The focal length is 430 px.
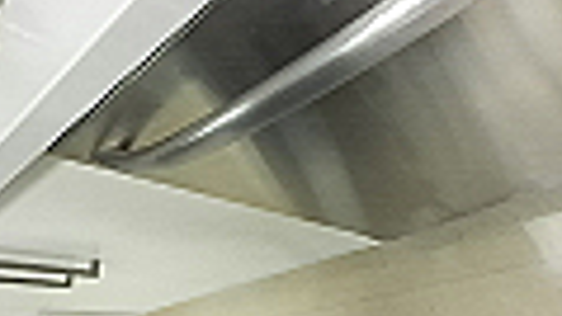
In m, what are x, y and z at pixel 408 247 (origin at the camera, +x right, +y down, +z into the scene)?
(0.300, 0.212, 0.995)

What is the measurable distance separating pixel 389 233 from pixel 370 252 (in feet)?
0.640

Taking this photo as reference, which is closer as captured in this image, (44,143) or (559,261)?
(44,143)

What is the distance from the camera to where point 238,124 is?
0.293 metres

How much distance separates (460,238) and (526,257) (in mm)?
131

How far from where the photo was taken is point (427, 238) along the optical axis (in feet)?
3.188

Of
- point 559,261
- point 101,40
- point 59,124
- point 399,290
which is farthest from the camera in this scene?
point 399,290

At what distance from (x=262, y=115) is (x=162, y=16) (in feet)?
0.286

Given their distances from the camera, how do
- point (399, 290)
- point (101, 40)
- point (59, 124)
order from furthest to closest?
point (399, 290) > point (59, 124) > point (101, 40)

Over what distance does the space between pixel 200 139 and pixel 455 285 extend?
788 mm

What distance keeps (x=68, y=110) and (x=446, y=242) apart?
834 millimetres

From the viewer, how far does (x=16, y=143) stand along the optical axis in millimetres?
379

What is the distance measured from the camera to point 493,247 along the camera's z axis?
87.3cm

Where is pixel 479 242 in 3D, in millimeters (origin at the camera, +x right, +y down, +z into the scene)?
(419, 180, 894)

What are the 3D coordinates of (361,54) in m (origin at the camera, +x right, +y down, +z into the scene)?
(0.045, -0.058, 0.241)

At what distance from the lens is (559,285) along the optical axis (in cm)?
78.7

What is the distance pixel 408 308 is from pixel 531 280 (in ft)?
0.853

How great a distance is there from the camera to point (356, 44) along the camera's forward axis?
0.237 meters

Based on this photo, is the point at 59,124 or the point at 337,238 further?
the point at 337,238

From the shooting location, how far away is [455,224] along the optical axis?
93.8 cm

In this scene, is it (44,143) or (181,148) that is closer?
(181,148)

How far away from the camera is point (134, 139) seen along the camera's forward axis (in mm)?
398

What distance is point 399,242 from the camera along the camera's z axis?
101.4 centimetres
